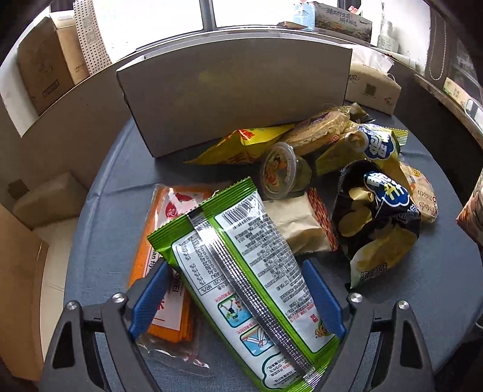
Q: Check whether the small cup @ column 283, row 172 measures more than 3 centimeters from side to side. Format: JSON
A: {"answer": true}
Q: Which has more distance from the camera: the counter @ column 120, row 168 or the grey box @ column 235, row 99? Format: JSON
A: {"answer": "counter"}
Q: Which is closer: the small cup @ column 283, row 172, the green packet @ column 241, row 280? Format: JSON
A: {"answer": "green packet"}
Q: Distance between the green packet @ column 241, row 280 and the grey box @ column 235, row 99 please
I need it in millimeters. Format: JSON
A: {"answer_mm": 183}
